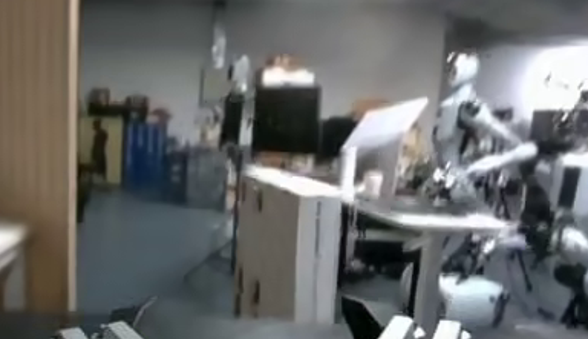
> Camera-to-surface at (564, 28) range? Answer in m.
6.62 m
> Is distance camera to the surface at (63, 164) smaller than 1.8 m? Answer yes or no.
Yes
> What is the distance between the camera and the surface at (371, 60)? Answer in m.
6.84 m
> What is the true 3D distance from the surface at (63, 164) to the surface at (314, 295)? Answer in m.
0.69 m
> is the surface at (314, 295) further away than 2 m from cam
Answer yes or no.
No
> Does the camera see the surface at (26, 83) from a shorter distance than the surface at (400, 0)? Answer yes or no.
Yes
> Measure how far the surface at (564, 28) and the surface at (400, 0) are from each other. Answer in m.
1.98 m
